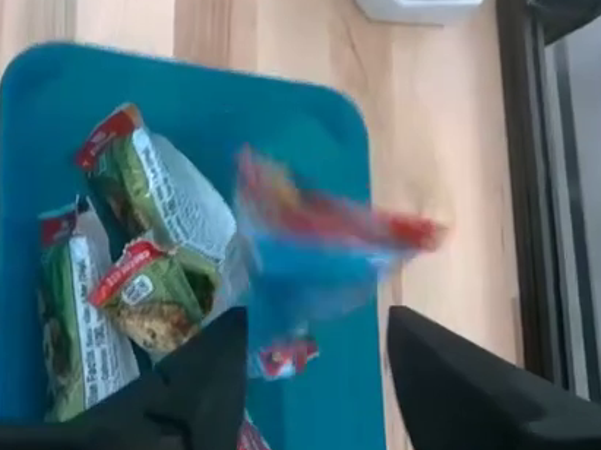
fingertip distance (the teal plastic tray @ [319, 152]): 12 centimetres.
